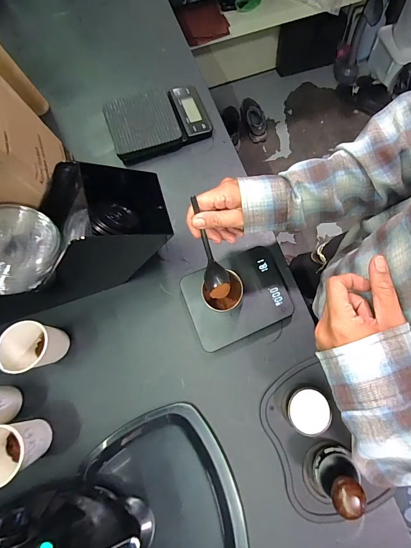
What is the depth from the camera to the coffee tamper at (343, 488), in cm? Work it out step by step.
Edge pixels: (322, 449), (357, 519)
Physical size across the view ≈ 10.2 cm
Size in pixels = √((357 - 322)² + (519 - 449)²) = 78 px
Focal length ≈ 310 px
Depth = focal length · physical size / size in pixels = 310 · 10.2 / 78 = 40.5 cm
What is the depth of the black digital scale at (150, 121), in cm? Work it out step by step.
Edge pixels: (110, 136), (204, 107)
Physical size across the view ≈ 19.9 cm
Size in pixels = √((204 - 110)² + (136 - 107)²) = 98 px
Depth = focal length · physical size / size in pixels = 310 · 19.9 / 98 = 62.9 cm
